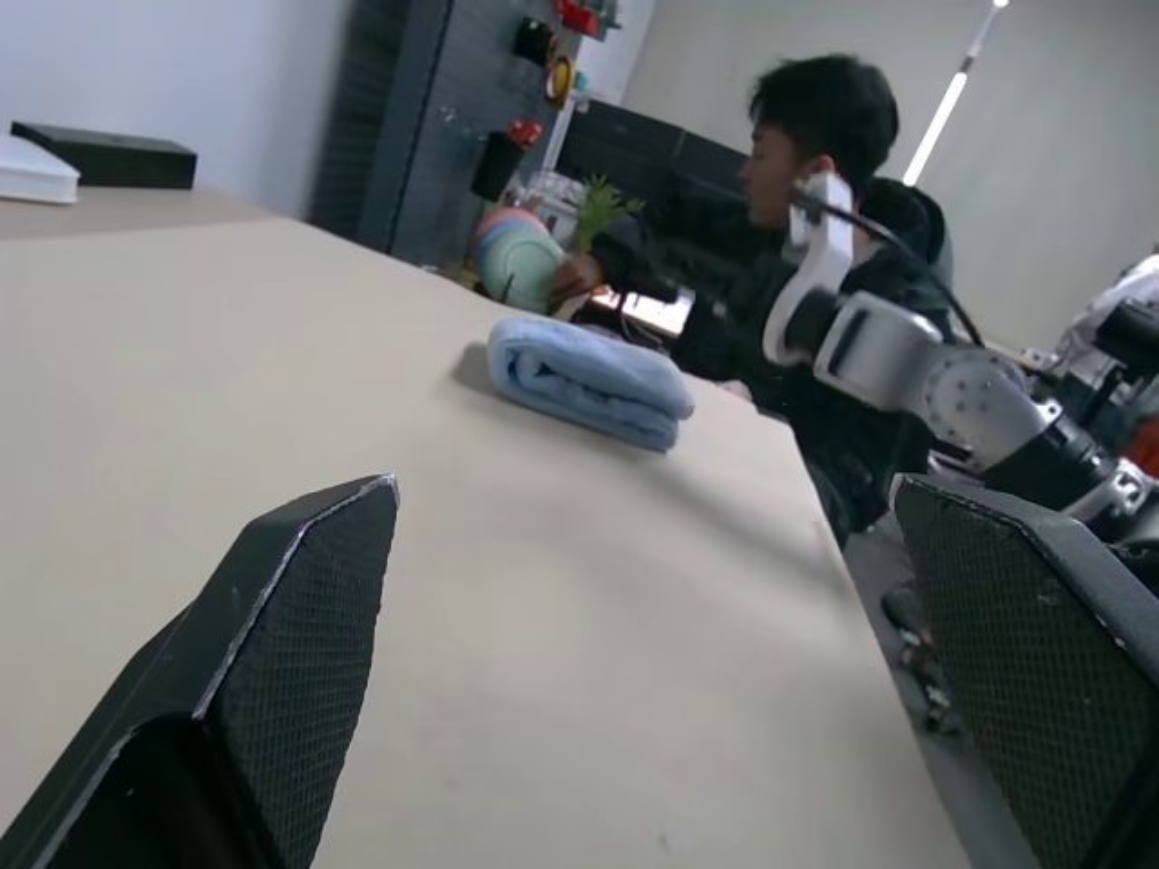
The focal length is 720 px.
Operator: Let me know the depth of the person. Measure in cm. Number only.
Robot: 90.0
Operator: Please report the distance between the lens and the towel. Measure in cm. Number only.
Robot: 51.8
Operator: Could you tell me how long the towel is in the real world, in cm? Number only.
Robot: 15.6
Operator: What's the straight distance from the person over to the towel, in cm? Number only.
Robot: 61.2
